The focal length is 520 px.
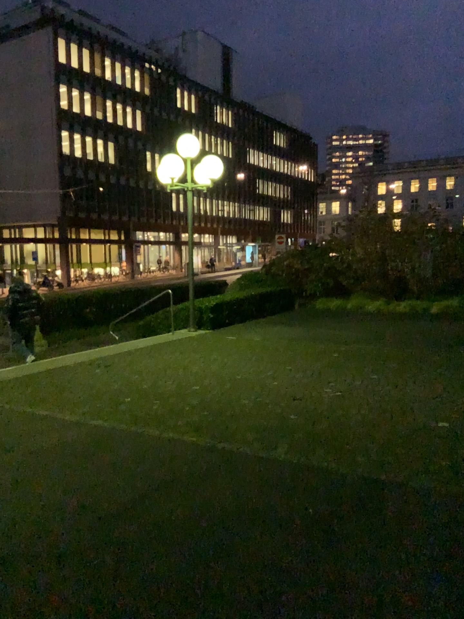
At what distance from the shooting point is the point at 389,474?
12.3ft

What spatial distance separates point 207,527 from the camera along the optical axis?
308 cm

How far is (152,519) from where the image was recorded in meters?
3.19

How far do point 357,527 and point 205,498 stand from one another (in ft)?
3.31

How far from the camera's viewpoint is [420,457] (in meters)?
4.03

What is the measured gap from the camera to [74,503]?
3.43 m

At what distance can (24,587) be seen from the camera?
2557 mm

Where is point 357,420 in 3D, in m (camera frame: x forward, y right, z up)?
(4.86, 1.19, -1.11)

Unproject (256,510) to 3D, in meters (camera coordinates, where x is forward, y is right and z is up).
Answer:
(3.27, 0.16, -1.32)

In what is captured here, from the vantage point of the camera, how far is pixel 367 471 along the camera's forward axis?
12.4ft

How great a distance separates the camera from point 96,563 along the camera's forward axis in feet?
9.02

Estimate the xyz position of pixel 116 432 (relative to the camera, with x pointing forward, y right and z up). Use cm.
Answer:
(477, -106, -120)

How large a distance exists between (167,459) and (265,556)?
1.52 meters

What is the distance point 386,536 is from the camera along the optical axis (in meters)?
2.91
